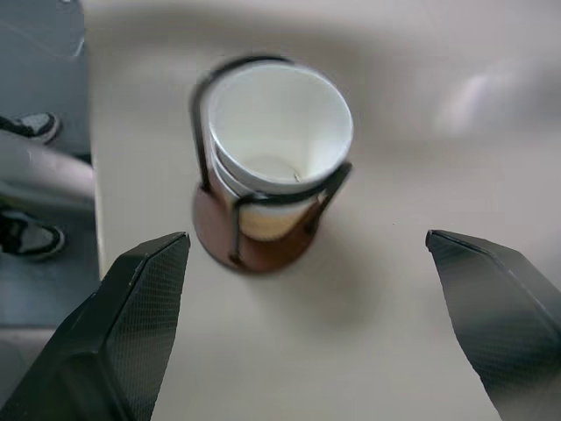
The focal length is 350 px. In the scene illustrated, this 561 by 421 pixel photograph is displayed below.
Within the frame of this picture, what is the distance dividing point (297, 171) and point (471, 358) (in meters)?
0.157

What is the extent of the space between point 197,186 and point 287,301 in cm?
11.8

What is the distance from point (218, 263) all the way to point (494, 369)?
216 millimetres

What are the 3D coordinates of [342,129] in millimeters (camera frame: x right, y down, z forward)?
(36, -44, 186)

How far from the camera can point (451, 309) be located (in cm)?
8.8

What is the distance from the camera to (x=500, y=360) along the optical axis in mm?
70

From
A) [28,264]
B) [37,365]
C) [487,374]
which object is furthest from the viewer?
[28,264]

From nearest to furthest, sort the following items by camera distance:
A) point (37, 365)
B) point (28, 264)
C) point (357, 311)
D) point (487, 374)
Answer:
point (37, 365)
point (487, 374)
point (357, 311)
point (28, 264)

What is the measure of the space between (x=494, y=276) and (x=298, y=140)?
15.4 centimetres

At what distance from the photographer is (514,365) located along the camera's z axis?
0.067 meters

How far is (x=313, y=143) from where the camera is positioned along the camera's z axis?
0.207 metres

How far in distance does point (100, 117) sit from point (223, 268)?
0.573 ft

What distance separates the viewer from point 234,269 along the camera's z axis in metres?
0.268

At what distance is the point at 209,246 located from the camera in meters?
0.269

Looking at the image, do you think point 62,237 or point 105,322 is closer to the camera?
point 105,322

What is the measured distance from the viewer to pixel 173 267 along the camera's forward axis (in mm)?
90

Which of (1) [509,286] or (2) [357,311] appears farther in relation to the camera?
(2) [357,311]

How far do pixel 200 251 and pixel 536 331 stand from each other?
23.4 centimetres

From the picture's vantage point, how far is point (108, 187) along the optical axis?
0.280m

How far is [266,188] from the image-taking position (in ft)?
0.556

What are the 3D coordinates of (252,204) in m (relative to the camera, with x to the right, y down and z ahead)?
(-0.012, -0.003, 0.183)

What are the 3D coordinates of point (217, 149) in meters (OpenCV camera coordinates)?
(-0.028, -0.030, 0.170)

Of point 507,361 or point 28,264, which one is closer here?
point 507,361
